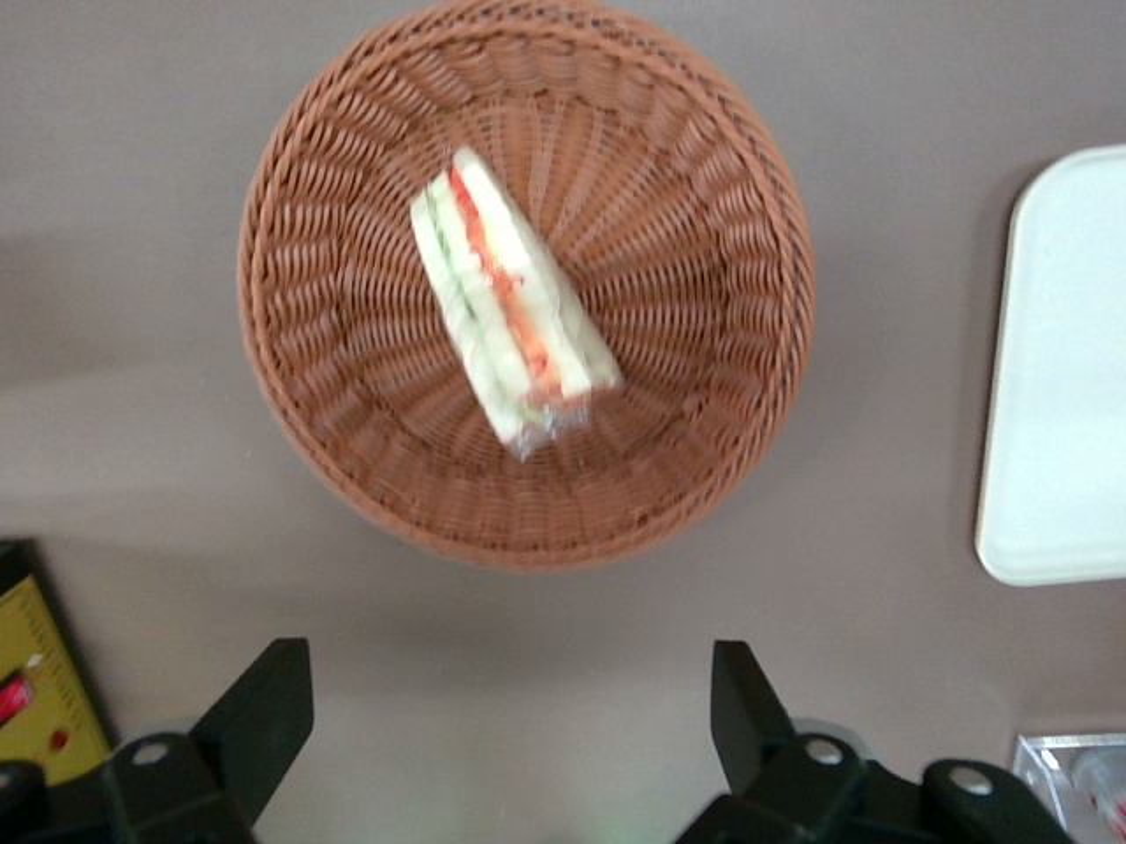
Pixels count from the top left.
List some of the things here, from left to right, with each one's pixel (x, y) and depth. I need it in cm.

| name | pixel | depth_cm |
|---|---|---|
| yellow black box | [51, 716] | 47.1 |
| wrapped sandwich | [533, 361] | 28.6 |
| brown wicker basket | [672, 210] | 36.1 |
| white plastic tray | [1052, 500] | 43.2 |

